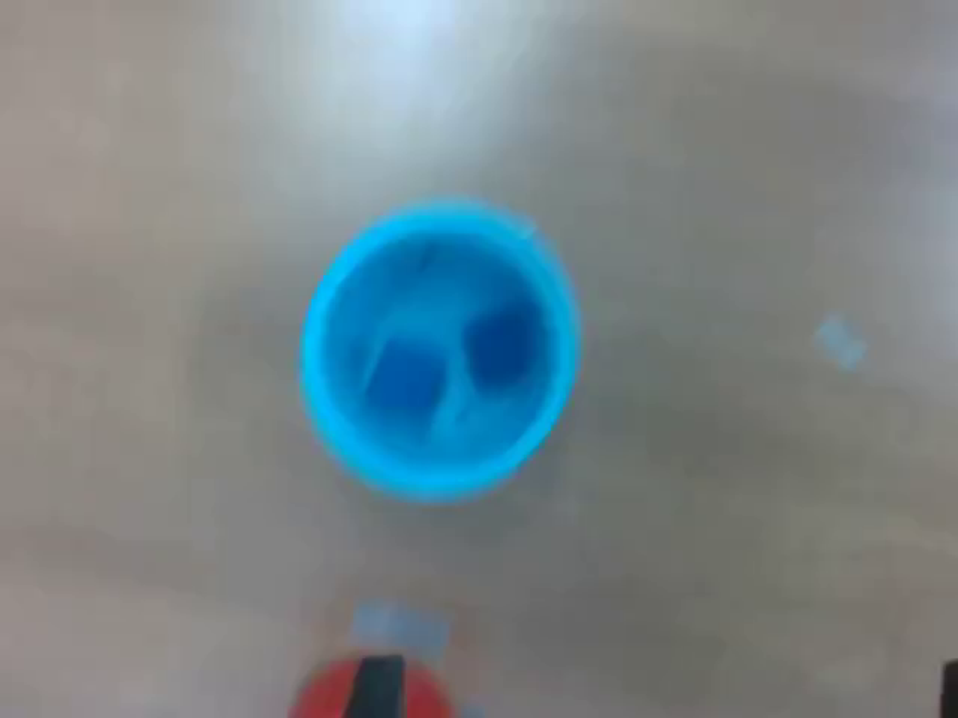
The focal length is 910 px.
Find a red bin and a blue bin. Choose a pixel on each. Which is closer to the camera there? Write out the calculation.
Red bin: pixel (322, 696), depth ≈ 39.1 cm
Blue bin: pixel (327, 406), depth ≈ 34.7 cm
Depths: 34.7 < 39.1
Closer: blue bin
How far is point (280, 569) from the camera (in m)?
0.42
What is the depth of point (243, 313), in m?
0.40
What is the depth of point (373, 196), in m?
0.39
